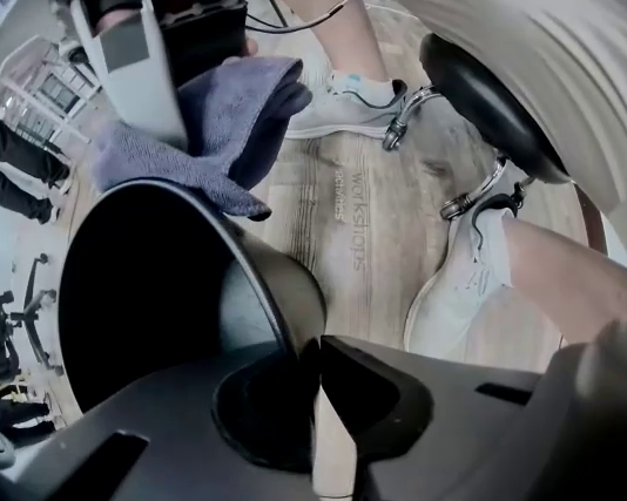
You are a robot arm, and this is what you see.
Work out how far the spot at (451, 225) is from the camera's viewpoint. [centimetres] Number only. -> 28.3
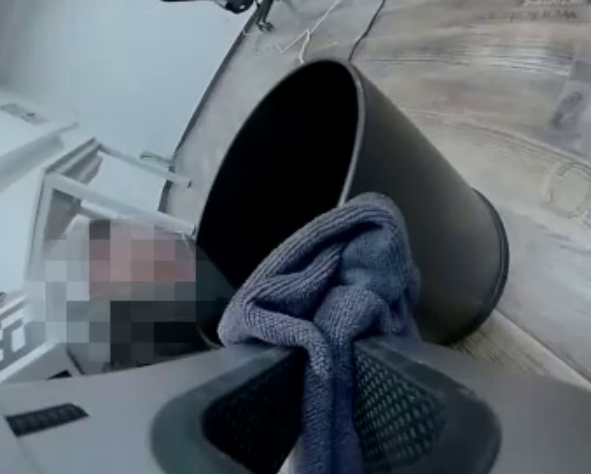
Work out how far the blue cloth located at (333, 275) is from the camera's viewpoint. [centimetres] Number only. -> 10.7
